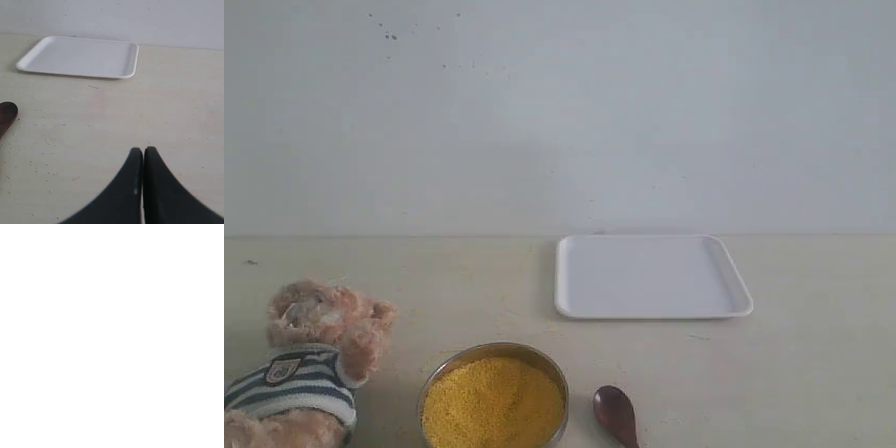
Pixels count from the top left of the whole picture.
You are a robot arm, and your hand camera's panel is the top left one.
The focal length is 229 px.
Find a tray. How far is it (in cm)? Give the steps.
Position in the image: (81, 56)
Edges: (27, 52), (136, 61)
Size in the image = √((136 - 27)² + (61 - 52)²) = 109 px
Real size ≈ 26.2 cm
Distance from the camera = focal length · real size / size in the image = 229 · 26.2 / 109 = 55.0 cm
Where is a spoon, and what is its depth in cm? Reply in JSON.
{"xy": [5, 117], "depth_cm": 37.7}
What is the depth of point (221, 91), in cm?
48.8
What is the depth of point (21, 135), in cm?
35.5
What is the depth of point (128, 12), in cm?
60.7
